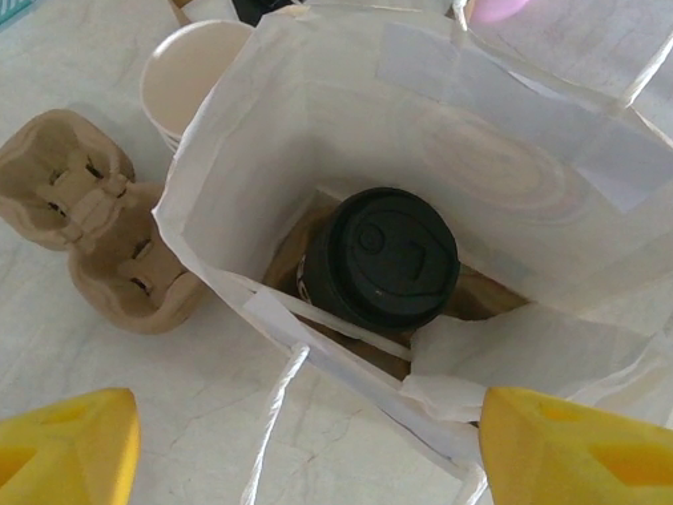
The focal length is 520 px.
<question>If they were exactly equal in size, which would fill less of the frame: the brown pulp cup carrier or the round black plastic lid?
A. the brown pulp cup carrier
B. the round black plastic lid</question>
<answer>A</answer>
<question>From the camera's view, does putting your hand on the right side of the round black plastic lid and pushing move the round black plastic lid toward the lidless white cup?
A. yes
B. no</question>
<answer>A</answer>
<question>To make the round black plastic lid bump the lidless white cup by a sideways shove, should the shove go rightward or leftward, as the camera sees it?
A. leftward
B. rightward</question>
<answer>A</answer>
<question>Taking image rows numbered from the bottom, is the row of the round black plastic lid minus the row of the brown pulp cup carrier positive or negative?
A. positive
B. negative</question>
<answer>B</answer>
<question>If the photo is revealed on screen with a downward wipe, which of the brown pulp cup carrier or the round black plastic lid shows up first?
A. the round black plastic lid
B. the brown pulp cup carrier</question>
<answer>B</answer>
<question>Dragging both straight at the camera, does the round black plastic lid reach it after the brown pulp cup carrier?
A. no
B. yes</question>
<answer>A</answer>
